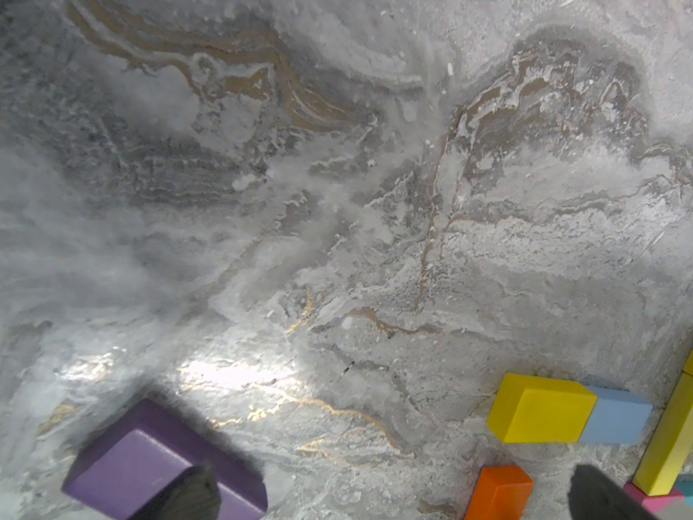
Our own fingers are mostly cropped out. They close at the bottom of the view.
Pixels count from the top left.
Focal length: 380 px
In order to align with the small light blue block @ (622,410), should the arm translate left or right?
right
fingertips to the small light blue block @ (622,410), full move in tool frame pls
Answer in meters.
0.139 right, 0.081 down, 0.106 forward
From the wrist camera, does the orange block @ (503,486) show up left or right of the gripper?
right
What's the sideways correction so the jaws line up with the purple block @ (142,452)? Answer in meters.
0.080 left
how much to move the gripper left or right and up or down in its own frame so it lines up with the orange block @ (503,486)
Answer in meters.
0.061 right, 0.101 down
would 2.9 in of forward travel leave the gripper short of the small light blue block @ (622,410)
yes
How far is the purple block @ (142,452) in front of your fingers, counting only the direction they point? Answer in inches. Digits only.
0.8
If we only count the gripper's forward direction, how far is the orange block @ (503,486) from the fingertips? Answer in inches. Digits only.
2.9
